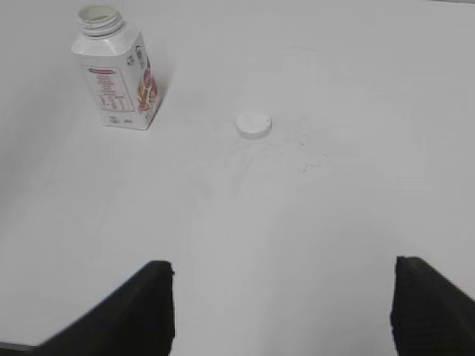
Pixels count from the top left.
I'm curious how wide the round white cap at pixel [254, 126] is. ~3.9 cm
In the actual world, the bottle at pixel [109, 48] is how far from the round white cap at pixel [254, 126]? ~16.2 cm
